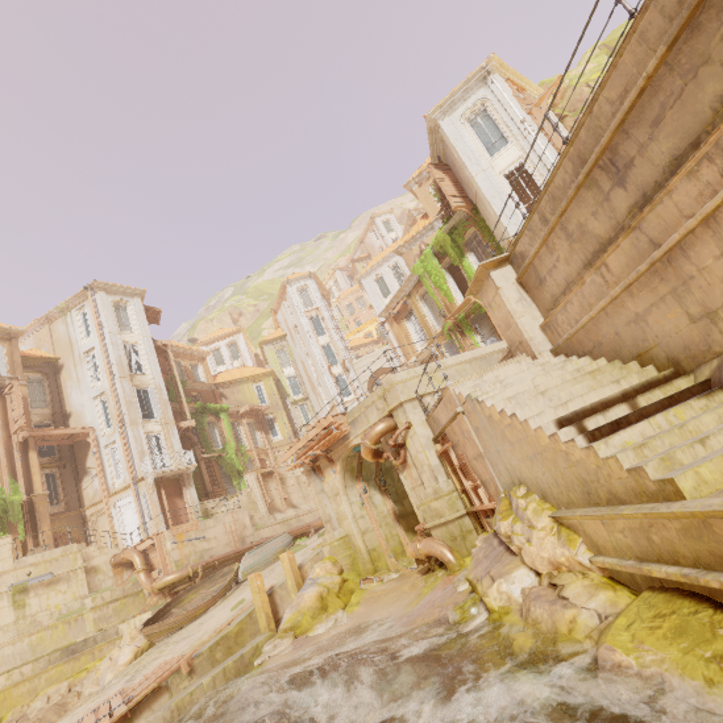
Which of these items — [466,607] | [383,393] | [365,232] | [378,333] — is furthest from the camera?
[365,232]

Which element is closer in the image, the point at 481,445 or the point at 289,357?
the point at 481,445

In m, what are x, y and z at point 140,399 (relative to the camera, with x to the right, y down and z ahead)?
(-16.52, 2.89, 31.42)

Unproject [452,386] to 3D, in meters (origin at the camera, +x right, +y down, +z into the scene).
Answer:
(2.29, 0.65, 10.61)

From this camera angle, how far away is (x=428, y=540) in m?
12.7

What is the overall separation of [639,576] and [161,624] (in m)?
18.1

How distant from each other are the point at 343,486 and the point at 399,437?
4545 millimetres

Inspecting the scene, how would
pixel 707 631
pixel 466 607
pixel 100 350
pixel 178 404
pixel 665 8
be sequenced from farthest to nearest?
pixel 178 404, pixel 100 350, pixel 466 607, pixel 665 8, pixel 707 631

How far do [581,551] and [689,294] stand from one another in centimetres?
435

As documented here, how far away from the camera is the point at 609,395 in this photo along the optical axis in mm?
7118

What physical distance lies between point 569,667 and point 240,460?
36019 millimetres

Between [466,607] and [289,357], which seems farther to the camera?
[289,357]

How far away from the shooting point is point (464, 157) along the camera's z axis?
21420mm

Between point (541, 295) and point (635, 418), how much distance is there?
4.94 m

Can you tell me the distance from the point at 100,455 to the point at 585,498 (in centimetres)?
3239

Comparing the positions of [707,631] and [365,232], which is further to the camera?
[365,232]

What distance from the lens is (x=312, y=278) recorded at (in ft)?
164

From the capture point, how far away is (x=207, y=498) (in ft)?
106

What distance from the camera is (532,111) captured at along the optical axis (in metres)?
20.1

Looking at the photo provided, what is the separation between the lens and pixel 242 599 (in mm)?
16596

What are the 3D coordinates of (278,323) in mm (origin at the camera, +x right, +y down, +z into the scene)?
(-11016, -4975, 56084)

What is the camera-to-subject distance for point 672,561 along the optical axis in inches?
188

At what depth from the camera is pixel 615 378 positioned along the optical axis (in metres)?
7.93
